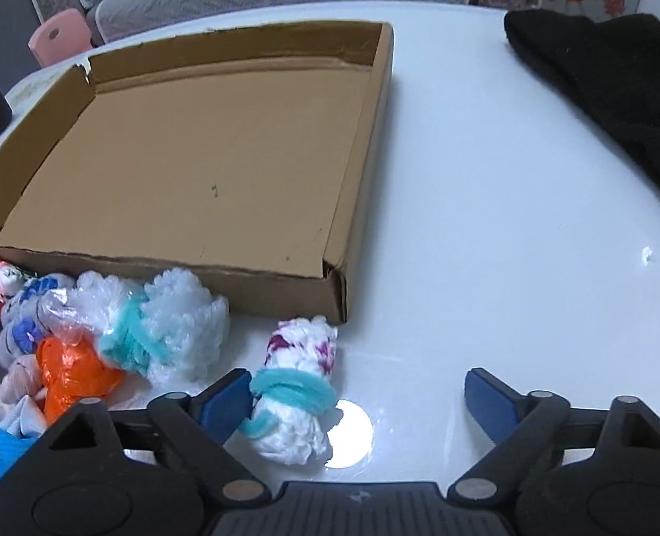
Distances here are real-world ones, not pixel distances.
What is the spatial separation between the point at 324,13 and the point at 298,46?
128 millimetres

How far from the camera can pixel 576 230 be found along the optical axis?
18.5 centimetres

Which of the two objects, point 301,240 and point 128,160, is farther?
point 128,160

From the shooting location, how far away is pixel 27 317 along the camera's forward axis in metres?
0.163

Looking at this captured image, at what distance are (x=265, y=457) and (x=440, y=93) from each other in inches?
10.08

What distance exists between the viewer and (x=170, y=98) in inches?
11.55

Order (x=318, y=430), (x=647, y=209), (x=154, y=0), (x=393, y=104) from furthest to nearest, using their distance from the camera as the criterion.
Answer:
(x=154, y=0) > (x=393, y=104) > (x=647, y=209) > (x=318, y=430)

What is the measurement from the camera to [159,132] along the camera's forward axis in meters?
0.267

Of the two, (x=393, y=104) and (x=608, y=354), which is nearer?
(x=608, y=354)

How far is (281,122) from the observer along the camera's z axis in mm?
250

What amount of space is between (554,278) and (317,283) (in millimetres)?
121

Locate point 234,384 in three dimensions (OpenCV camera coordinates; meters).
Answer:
(-0.031, 0.037, 0.122)

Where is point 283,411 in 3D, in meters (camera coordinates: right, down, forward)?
(-0.017, 0.050, 0.132)

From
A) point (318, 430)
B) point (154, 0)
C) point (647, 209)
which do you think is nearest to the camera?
point (318, 430)

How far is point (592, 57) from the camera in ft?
0.662

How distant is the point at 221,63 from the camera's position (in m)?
0.297

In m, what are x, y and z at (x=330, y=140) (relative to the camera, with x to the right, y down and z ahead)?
(-0.001, -0.079, 0.236)

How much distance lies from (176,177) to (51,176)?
146 mm

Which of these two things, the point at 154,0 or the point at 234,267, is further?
the point at 154,0

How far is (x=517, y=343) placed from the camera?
15.7 centimetres

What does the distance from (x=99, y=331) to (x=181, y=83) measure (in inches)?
9.77

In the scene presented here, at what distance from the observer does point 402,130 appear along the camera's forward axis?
23.7cm

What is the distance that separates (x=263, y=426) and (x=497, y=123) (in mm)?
231
